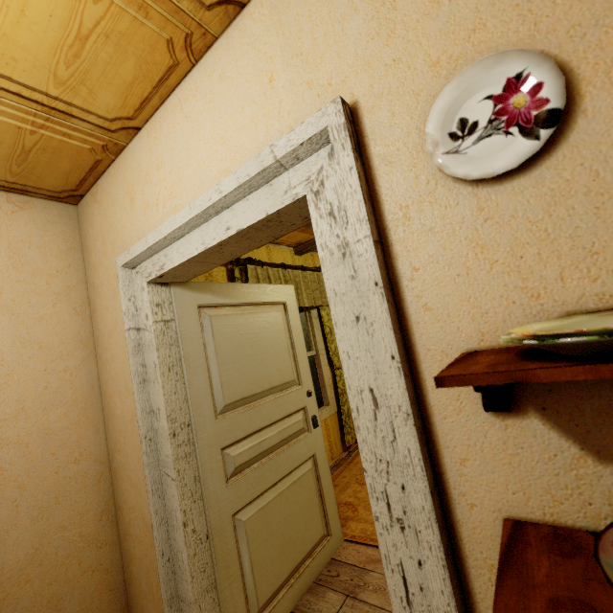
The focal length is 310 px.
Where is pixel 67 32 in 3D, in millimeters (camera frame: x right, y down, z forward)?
(-879, -1009, 1127)

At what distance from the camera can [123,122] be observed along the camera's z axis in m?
1.58

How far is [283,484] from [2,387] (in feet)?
5.77

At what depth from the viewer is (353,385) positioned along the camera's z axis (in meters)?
0.94

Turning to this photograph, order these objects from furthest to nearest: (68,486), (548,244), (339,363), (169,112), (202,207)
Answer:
1. (339,363)
2. (68,486)
3. (169,112)
4. (202,207)
5. (548,244)

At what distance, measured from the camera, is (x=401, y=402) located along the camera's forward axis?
0.80 metres

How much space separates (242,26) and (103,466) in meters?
2.53

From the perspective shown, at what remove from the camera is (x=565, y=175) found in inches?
25.1

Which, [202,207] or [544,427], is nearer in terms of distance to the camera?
[544,427]

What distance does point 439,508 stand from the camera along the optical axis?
785 mm

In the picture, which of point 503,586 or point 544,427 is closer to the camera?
point 503,586

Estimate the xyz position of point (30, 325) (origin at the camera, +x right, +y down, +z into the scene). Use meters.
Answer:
(-1.69, 0.11, 1.88)

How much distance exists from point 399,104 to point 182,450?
177cm

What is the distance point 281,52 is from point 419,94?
0.57 m

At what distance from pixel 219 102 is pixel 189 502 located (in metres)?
1.90

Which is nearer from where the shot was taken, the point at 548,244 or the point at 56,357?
the point at 548,244

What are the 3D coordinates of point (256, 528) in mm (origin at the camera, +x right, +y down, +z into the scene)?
(-299, 1320, 1824)

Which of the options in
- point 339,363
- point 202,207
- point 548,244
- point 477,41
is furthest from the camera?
point 339,363

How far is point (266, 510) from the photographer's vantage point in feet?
6.27

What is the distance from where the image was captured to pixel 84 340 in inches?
82.1

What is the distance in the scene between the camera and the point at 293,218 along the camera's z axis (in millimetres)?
1199

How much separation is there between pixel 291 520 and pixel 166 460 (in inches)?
39.4

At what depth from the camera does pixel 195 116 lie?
136 cm
